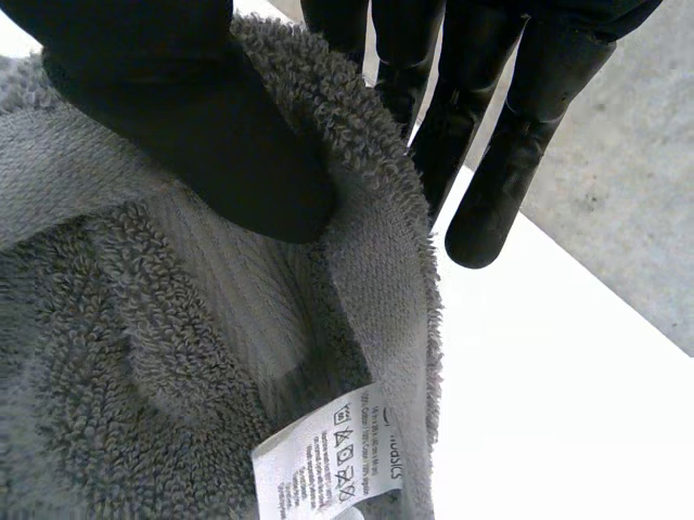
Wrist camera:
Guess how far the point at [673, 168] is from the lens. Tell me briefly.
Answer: It's about 514 mm away.
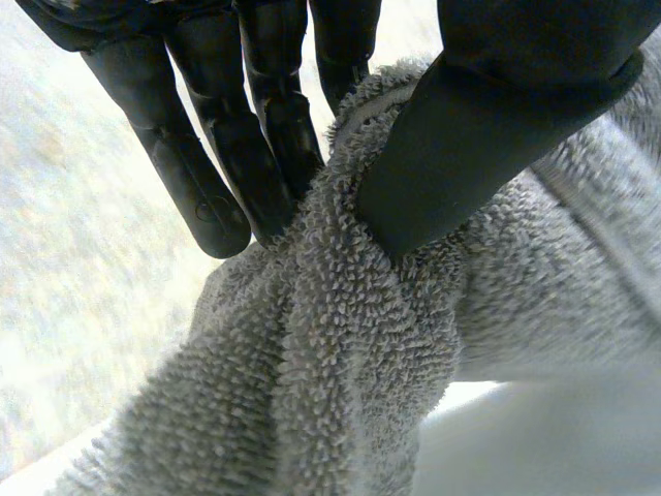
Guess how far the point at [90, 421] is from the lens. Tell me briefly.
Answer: It's about 617 mm away.
